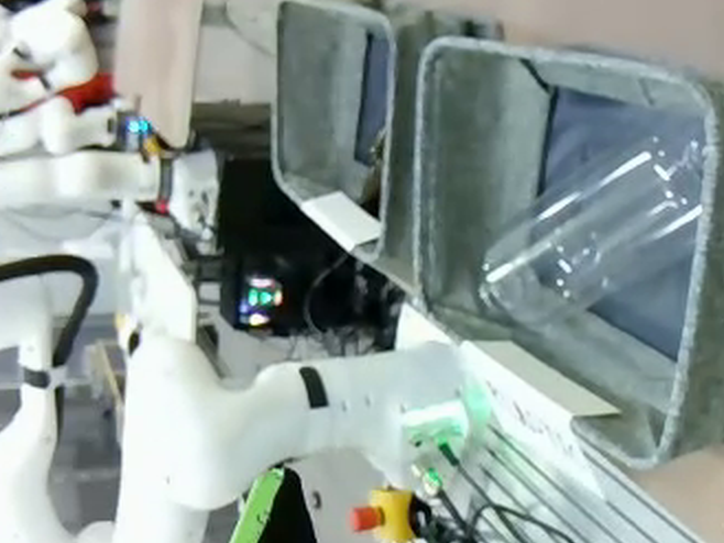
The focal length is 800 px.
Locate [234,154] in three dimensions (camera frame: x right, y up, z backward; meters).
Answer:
(-0.317, 0.284, -1.947)

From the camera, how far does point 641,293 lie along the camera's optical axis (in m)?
0.524

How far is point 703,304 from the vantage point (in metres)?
0.368

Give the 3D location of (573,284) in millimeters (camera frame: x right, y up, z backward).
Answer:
(158, -10, -590)

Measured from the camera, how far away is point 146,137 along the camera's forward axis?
6.920 ft

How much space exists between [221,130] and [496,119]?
5.290 ft

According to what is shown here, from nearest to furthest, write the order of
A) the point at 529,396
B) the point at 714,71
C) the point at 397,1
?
the point at 714,71
the point at 529,396
the point at 397,1

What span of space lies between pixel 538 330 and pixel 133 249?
6.534 feet

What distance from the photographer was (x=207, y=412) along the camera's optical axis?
87.6 cm

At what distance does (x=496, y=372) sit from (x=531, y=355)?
4.5 centimetres

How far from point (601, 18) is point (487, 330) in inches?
10.02

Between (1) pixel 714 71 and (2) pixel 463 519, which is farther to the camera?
(2) pixel 463 519

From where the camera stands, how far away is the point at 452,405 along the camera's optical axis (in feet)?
3.196

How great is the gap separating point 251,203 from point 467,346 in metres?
1.573

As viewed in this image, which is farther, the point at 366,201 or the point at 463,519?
the point at 463,519

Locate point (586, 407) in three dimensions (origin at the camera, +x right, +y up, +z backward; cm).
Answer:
(14.1, -8.7, -49.2)

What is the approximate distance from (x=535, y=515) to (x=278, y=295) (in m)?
1.796

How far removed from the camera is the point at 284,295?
2592 mm

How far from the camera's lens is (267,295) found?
2567 mm

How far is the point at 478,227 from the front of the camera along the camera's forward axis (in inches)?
25.33

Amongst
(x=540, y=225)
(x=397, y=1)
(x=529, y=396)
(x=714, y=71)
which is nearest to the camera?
(x=714, y=71)

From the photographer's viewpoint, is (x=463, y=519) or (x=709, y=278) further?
(x=463, y=519)

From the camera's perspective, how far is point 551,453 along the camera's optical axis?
2.716ft
